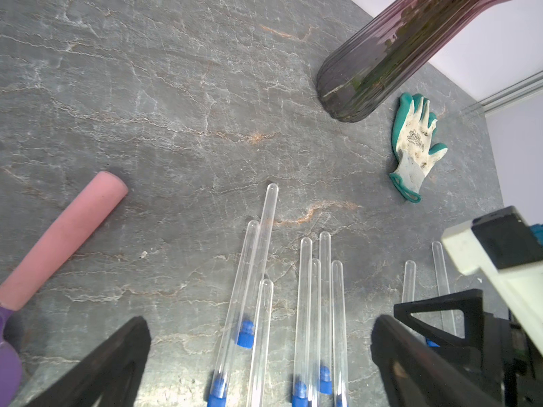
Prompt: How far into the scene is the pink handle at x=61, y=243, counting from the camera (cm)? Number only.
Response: 15

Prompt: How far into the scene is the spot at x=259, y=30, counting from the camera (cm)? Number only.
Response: 32

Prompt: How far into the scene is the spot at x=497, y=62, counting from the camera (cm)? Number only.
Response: 61

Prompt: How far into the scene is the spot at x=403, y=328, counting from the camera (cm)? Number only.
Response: 9

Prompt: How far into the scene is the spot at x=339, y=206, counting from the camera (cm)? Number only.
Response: 32

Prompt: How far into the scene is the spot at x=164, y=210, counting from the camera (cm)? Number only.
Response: 21

